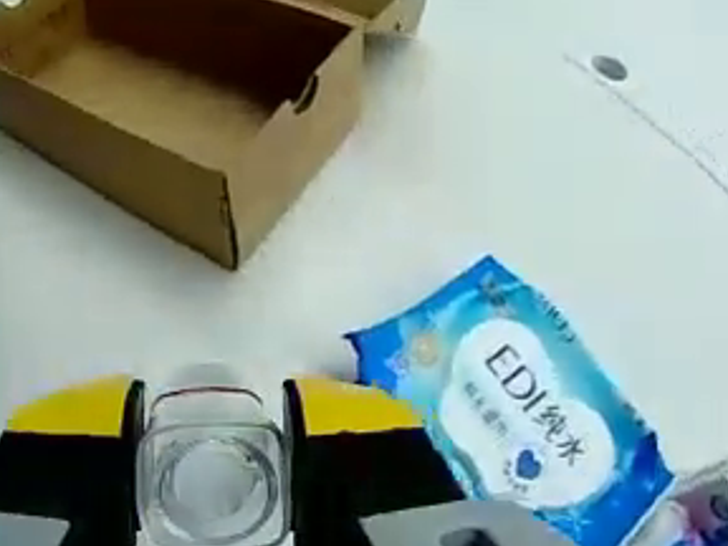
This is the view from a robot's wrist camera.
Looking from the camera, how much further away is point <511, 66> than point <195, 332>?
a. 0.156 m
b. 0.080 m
a.
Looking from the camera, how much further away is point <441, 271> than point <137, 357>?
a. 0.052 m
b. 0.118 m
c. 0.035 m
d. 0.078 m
a.
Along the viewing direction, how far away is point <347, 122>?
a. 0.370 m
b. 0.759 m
a.
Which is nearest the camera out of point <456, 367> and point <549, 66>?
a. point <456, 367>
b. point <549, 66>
a.
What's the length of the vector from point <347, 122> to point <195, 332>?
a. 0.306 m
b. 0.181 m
b.
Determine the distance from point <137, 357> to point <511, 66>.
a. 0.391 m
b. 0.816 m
a.
